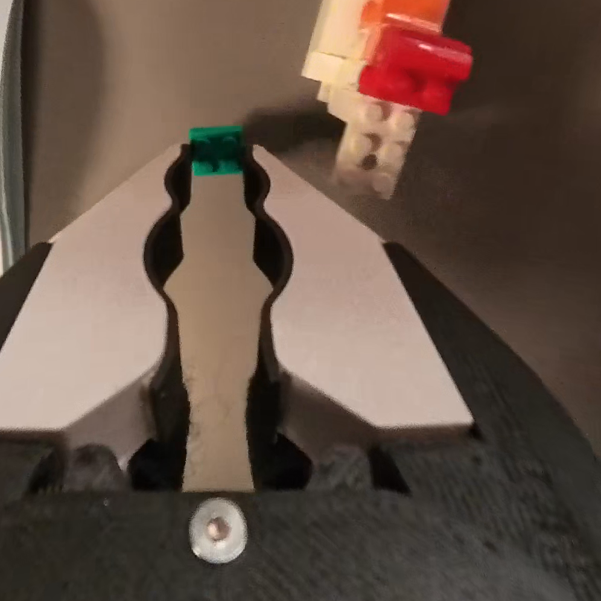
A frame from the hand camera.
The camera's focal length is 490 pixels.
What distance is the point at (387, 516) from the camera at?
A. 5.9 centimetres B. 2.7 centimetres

A.

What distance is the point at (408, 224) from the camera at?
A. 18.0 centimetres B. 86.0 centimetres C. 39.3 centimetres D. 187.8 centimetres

A.

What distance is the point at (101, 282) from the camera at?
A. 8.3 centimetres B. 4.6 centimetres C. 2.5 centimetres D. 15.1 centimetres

A.

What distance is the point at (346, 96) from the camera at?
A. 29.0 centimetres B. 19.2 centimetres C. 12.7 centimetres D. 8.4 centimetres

C.

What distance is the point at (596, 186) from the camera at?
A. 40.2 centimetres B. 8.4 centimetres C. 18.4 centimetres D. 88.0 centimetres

C.

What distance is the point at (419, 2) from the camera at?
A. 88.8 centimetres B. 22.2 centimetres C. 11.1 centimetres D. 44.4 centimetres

C.

